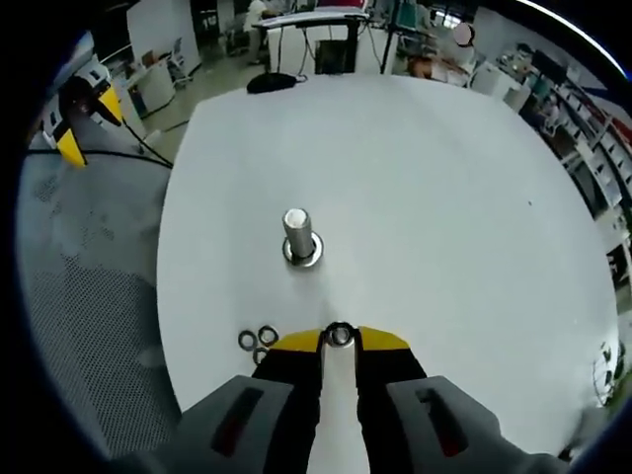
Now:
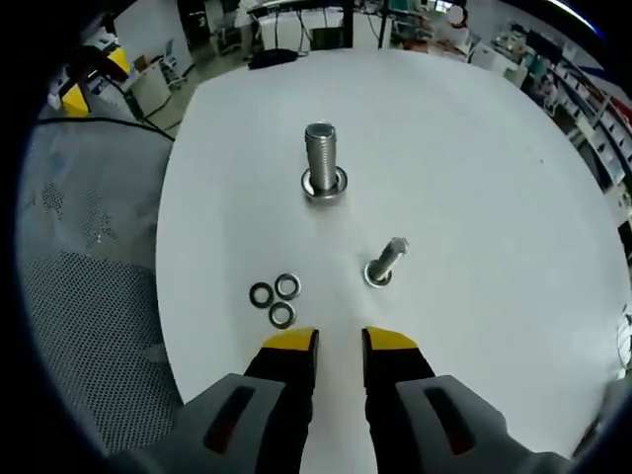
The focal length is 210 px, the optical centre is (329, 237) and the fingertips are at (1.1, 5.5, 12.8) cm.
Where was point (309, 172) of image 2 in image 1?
[288, 241]
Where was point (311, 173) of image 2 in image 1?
[290, 243]
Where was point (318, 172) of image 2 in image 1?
[296, 244]
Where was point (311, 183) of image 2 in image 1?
[290, 249]
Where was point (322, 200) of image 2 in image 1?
[301, 266]
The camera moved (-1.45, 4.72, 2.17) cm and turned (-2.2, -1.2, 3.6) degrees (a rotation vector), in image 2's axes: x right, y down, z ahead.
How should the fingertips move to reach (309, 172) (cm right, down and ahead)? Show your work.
Same point in image 1: (288, 241)
Lens distortion: small
Without the rotation = (288, 241) rotated by (2.2, 1.2, -3.6) degrees = (293, 235)
Shift in y = 235 - 172 = 63 px
Pixels from centre = 235 - 237 = -2 px
Depth = (focal length * move down - pixels from centre * move ahead) / shift = (210 * 4.72 - (-2) * 2.17) / 63 = (991.2 - (-4.34)) / 63 = 995.54 / 63 = 15.8 cm
Right of the camera: about -1.6 cm
Down from the camera: about -5.1 cm
Offset = (right, down, depth) - fingertips = (-1.6, -5.1, 15.8) - (1.1, 5.5, 12.8) = (-2.7, -10.6, 3.0) cm
Would the fingertips close on that exact spot? no
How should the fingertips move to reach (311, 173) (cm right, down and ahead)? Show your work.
Same point in image 1: (290, 243)
Lens distortion: small
Without the rotation = (290, 243) rotated by (2.2, 1.2, -3.6) degrees = (295, 237)
Shift in y = 237 - 173 = 64 px
Pixels from centre = 237 - 237 = 0 px
Depth = (focal length * move down - pixels from centre * move ahead) / shift = (210 * 4.72 - 0 * 2.17) / 64 = (991.2 - 0) / 64 = 991.2 / 64 = 15.5 cm
Right of the camera: about -1.4 cm
Down from the camera: about -4.9 cm
Offset = (right, down, depth) - fingertips = (-1.4, -4.9, 15.5) - (1.1, 5.5, 12.8) = (-2.5, -10.4, 2.7) cm
Would the fingertips close on that exact spot? no
